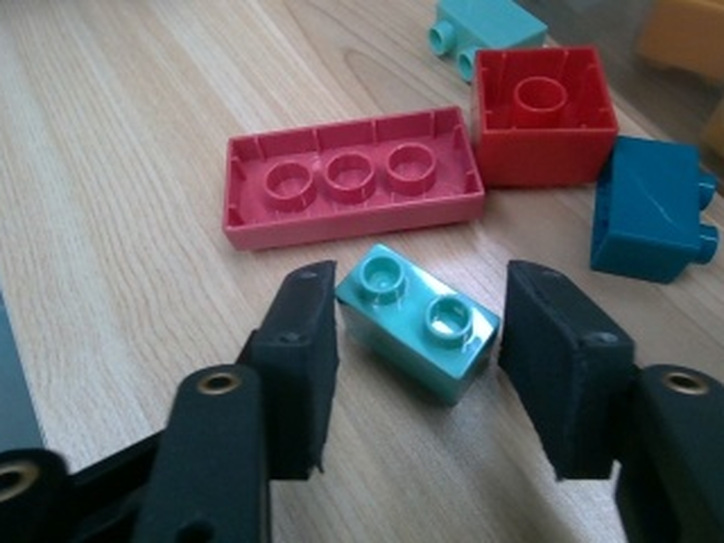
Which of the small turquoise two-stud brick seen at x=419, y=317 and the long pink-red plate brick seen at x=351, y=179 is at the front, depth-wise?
It's the small turquoise two-stud brick.

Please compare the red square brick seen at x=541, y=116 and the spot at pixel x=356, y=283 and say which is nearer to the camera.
Pretty sure it's the spot at pixel x=356, y=283.

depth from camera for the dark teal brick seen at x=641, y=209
Estimated at 10.8 centimeters.

